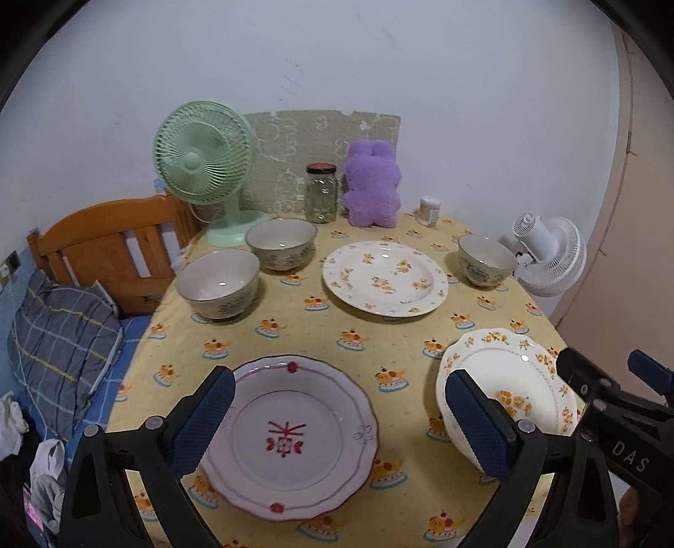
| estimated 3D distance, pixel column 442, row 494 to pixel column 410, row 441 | 7 cm |
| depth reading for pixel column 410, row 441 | 23 cm |
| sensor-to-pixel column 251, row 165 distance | 42 cm |
